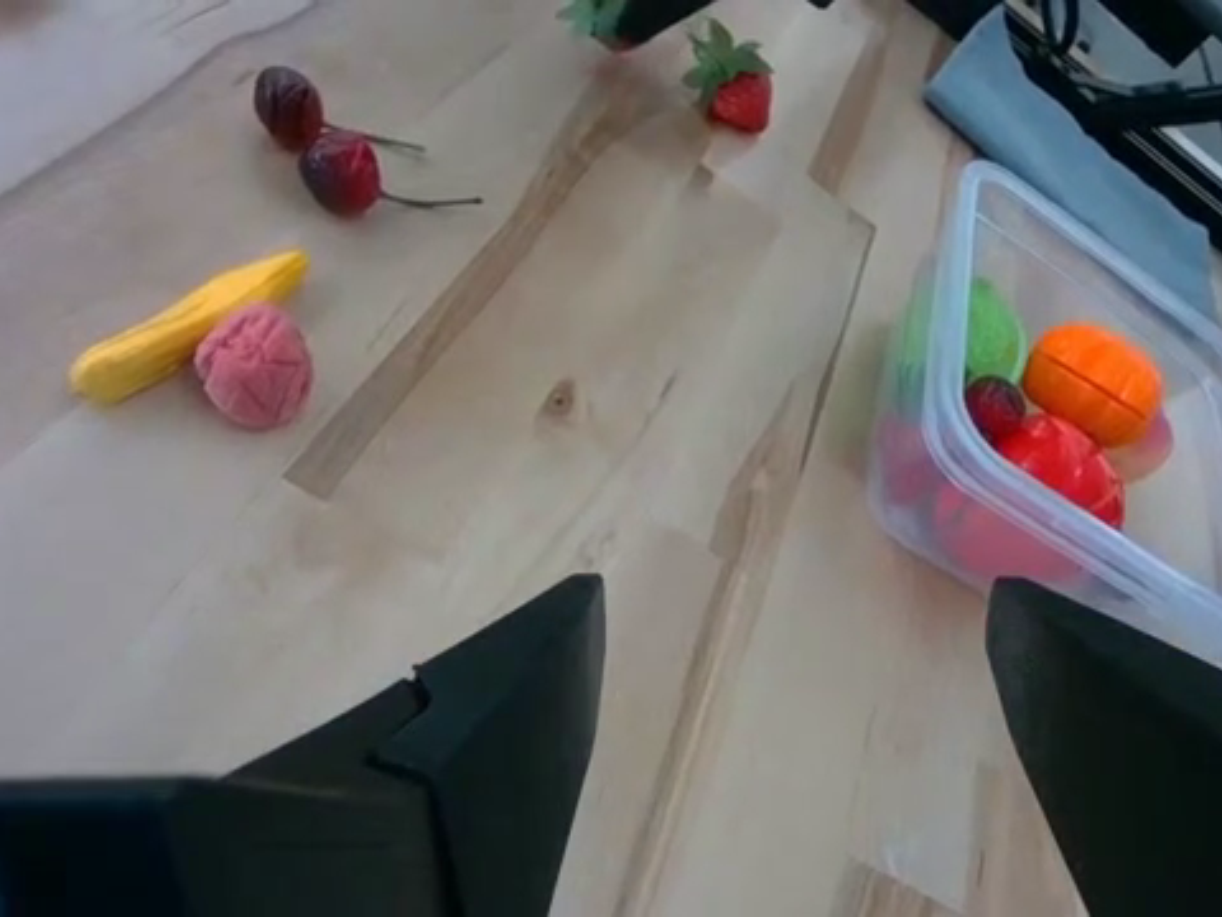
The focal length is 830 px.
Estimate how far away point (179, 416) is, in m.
0.197
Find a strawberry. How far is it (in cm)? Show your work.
Position in the image: (731, 80)
Edge pixels: (693, 70), (770, 83)
Span in pixels = sqrt((770 - 693)^2 + (83 - 70)^2) = 78 px
Real span ≈ 3.5 cm
Distance from the camera = focal length * real span / span in pixels = 830 * 3.5 / 78 = 37.2 cm
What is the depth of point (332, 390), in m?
0.220
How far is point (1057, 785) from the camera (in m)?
0.088
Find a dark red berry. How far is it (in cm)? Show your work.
Position in the image: (286, 92)
Edge pixels: (265, 124), (312, 85)
Span in pixels = sqrt((312 - 265)^2 + (124 - 85)^2) = 61 px
Real span ≈ 1.8 cm
Distance from the camera = focal length * real span / span in pixels = 830 * 1.8 / 61 = 24.5 cm
